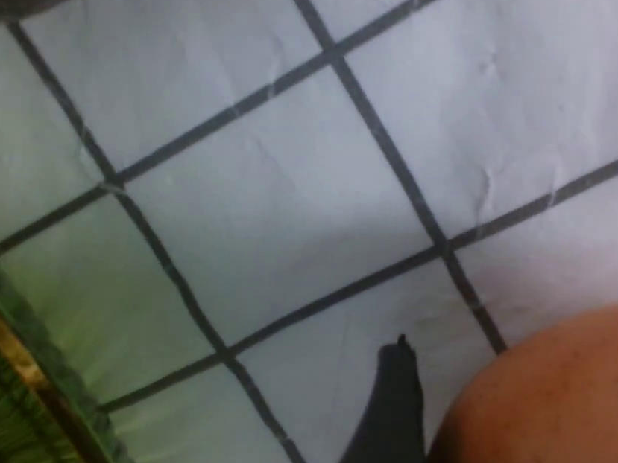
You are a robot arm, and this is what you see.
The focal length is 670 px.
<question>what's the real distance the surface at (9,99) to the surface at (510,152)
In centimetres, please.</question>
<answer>9.2 centimetres</answer>
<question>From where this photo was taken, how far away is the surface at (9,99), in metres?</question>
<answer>0.129 metres</answer>
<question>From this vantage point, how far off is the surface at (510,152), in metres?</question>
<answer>0.116 metres</answer>
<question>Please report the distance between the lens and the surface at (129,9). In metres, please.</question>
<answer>0.120 metres</answer>
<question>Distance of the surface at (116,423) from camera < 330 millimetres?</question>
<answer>yes</answer>
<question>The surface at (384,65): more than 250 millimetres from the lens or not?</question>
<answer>no</answer>
